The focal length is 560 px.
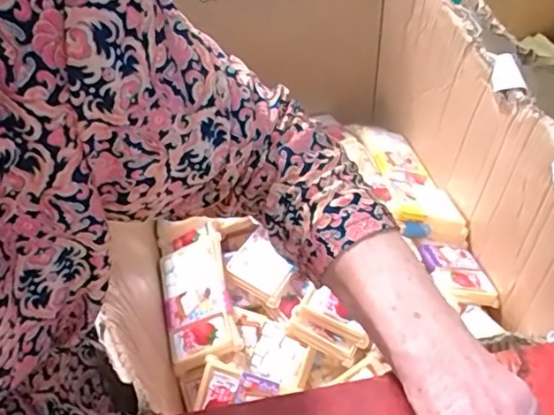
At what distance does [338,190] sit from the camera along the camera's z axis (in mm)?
307

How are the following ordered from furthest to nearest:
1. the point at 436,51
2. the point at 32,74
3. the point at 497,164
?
the point at 436,51 > the point at 497,164 > the point at 32,74

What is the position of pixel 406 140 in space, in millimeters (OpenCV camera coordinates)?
(192, -99, 826)

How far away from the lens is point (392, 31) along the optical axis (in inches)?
30.92

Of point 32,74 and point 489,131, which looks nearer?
point 32,74

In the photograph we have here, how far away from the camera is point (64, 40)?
199 mm

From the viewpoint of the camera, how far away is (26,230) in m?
0.242

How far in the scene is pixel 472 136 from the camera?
66.9cm

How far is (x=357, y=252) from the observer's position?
0.941 feet

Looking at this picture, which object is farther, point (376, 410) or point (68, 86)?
point (376, 410)

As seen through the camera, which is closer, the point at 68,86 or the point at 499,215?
the point at 68,86

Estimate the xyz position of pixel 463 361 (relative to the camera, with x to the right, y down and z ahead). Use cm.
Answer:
(8.3, 6.9, 25.0)

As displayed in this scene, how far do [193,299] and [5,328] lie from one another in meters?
0.345

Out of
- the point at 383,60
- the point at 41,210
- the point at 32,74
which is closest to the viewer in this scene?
the point at 32,74

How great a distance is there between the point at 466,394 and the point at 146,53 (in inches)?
7.79

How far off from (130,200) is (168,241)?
398 millimetres

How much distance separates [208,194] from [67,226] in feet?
0.277

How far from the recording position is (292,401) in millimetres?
291

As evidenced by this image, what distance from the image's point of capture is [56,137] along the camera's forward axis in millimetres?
216

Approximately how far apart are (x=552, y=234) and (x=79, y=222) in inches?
16.69

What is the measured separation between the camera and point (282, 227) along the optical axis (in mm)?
328

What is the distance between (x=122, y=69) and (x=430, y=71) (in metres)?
0.584

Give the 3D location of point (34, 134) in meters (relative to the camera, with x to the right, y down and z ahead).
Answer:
(-0.093, -0.028, 0.212)
